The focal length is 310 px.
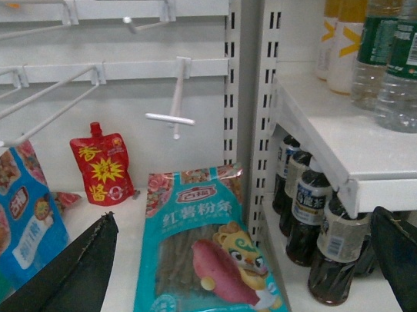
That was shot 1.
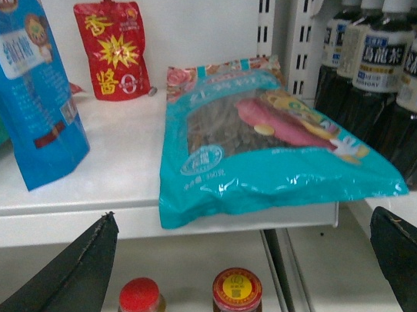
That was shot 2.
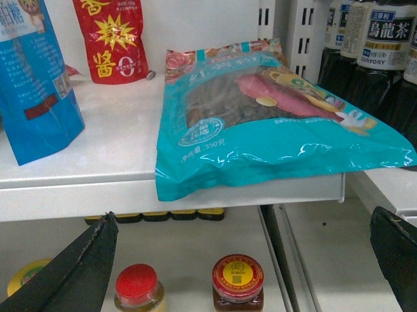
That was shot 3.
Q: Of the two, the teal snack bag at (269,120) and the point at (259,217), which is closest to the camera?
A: The nearer one is the teal snack bag at (269,120).
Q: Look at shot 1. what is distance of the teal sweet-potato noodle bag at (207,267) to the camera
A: The teal sweet-potato noodle bag at (207,267) sits about 43 cm away.
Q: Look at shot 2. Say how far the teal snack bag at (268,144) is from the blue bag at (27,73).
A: Roughly 23 cm.
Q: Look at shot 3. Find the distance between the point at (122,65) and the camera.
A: Its depth is about 51 cm.
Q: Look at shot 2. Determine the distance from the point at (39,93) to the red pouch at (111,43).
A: Estimated: 23 cm.
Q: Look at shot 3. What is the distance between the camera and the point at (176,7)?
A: About 52 cm.
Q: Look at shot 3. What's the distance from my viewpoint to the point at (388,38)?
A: It's 37 cm away.
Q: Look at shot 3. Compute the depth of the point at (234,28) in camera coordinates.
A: That's 55 cm.
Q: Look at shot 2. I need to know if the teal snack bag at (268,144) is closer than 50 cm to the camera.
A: yes
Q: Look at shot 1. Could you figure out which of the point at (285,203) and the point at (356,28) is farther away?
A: I'd go with the point at (285,203).
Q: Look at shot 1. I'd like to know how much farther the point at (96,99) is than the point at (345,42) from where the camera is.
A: 15 cm more distance.
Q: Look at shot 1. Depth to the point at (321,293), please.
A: About 48 cm from the camera.
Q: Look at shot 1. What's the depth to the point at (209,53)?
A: 56 cm, roughly.
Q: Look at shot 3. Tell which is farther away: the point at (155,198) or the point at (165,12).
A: The point at (165,12) is further.
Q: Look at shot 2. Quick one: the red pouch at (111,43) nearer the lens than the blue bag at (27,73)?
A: no
